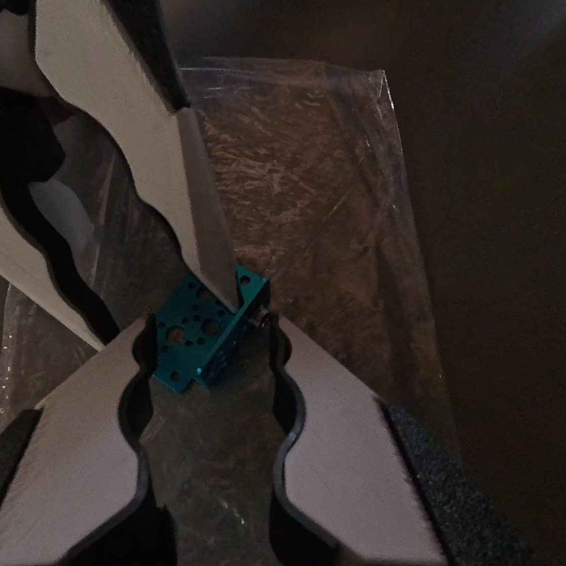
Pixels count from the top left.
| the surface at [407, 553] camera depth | 61 mm |
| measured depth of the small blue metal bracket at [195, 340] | 158 mm |
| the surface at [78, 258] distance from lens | 175 mm |
